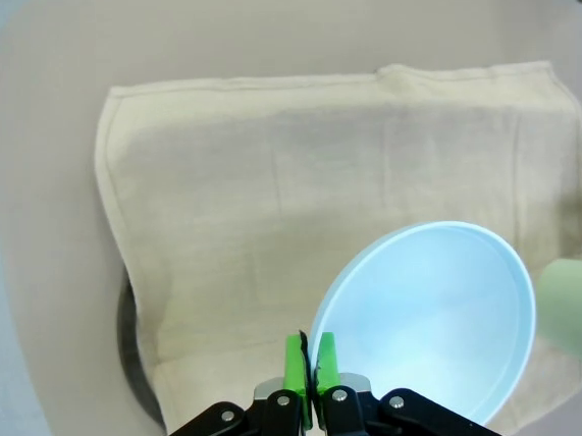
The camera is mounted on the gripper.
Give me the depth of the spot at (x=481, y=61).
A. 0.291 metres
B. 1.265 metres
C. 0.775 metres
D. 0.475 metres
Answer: A
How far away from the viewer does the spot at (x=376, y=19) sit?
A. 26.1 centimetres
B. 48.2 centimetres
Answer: A
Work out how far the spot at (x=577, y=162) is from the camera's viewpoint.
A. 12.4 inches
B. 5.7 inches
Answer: A
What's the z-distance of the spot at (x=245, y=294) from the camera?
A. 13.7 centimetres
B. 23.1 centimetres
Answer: B
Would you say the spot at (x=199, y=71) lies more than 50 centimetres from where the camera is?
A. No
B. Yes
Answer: A
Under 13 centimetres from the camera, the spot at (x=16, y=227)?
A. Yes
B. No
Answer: B
